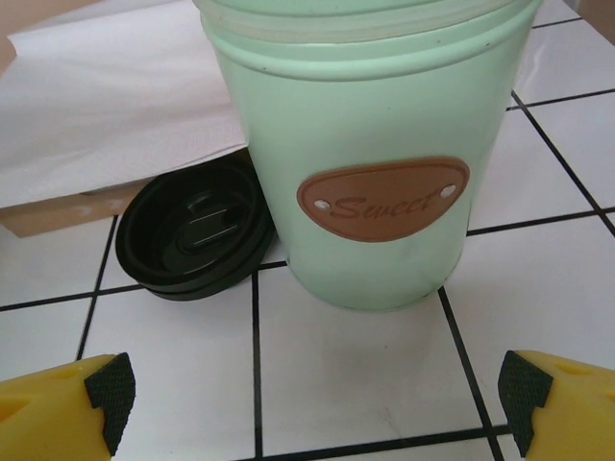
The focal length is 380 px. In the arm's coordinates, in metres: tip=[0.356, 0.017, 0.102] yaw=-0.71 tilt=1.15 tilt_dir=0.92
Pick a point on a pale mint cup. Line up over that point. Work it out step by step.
Pale mint cup: at (369, 153)
Going straight down, the gripper lands at: (345, 445)
Offset right in the image ≈ 0.020 m
Offset up in the image ≈ 0.057 m
Image right, in the arm's axes = (cos(yaw), sin(yaw)) = (cos(-0.71), sin(-0.71)) = (0.758, -0.652)
Image up, in the arm's axes = (-sin(yaw), cos(yaw)) = (0.652, 0.758)
Move = offset right × image right + offset up × image up = 0.020 × (0.758, -0.652) + 0.057 × (0.652, 0.758) = (0.052, 0.030) m
New position = tip + move = (0.356, 0.017) + (0.052, 0.030) = (0.408, 0.047) m
Distance to move = √(0.052² + 0.030²) = 0.060 m
Lined up before the move (within 0.02 m)? 0.060 ≥ 0.02, so no
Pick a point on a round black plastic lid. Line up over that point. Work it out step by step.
Round black plastic lid: at (193, 230)
Going straight down, the gripper lands at: (345, 445)
Offset right in the image ≈ -0.081 m
Offset up in the image ≈ 0.112 m
Image right, in the arm's axes = (cos(yaw), sin(yaw)) = (cos(-0.71), sin(-0.71)) = (0.758, -0.652)
Image up, in the arm's axes = (-sin(yaw), cos(yaw)) = (0.652, 0.758)
Move = offset right × image right + offset up × image up = -0.081 × (0.758, -0.652) + 0.112 × (0.652, 0.758) = (0.012, 0.138) m
New position = tip + move = (0.356, 0.017) + (0.012, 0.138) = (0.368, 0.155) m
Distance to move = √(0.012² + 0.138²) = 0.139 m
Lined up before the move (within 0.02 m)? 0.139 ≥ 0.02, so no
